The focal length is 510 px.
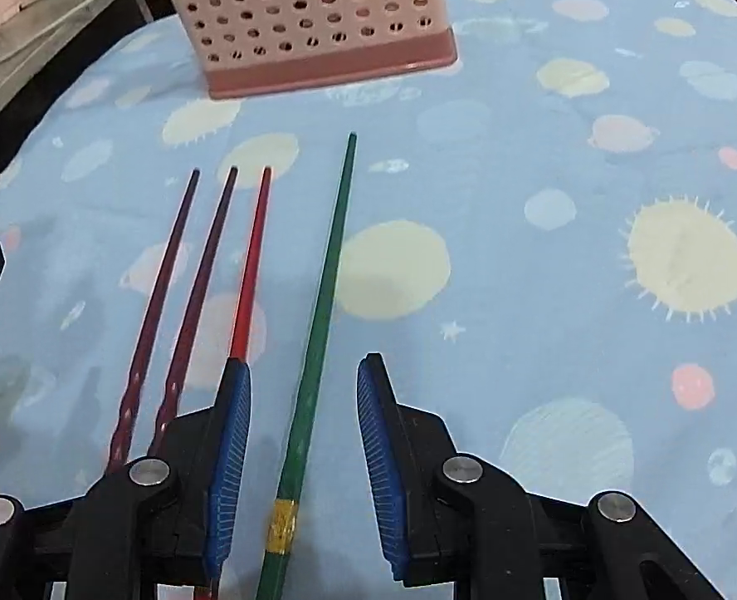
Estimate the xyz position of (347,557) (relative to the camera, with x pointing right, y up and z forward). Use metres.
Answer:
(-0.005, -0.087, 0.159)

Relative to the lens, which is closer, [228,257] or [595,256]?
[595,256]

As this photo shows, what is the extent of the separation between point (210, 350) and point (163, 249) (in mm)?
78

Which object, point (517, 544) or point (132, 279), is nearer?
point (517, 544)

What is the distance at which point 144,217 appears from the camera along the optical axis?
0.921ft

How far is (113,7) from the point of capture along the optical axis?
519 millimetres

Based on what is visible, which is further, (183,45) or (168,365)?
(183,45)

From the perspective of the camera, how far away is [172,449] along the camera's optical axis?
3.39 inches

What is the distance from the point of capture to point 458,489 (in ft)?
0.255

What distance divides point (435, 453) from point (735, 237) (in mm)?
200

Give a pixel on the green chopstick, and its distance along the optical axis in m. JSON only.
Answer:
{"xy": [317, 344], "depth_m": 0.210}

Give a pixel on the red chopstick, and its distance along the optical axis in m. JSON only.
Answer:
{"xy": [246, 287], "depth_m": 0.233}

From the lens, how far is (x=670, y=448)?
15.6 centimetres

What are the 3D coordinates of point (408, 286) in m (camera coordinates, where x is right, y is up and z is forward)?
(0.017, 0.006, 0.219)

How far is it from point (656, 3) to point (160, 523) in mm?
471

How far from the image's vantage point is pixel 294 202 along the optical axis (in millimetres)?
263

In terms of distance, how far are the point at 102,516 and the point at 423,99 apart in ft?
0.943

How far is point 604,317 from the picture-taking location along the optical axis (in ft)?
0.628

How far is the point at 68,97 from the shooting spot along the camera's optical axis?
41.8cm
